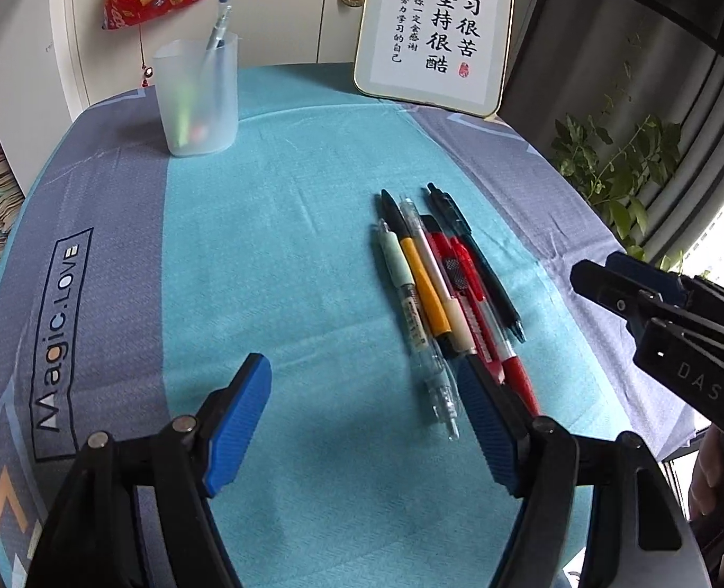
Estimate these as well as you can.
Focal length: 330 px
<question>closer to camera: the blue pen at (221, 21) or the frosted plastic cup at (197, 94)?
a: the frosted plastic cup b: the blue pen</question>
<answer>b</answer>
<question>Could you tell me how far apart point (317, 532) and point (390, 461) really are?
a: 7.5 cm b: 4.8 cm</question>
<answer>b</answer>
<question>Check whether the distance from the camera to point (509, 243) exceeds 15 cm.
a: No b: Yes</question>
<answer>b</answer>
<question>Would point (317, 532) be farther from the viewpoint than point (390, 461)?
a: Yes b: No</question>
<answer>b</answer>
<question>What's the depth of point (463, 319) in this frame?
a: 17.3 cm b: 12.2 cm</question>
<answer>a</answer>
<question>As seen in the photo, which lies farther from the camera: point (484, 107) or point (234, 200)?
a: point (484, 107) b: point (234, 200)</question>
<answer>a</answer>
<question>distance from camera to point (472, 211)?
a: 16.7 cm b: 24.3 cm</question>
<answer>b</answer>
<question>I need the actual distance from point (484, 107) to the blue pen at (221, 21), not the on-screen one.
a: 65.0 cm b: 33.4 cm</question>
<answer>b</answer>
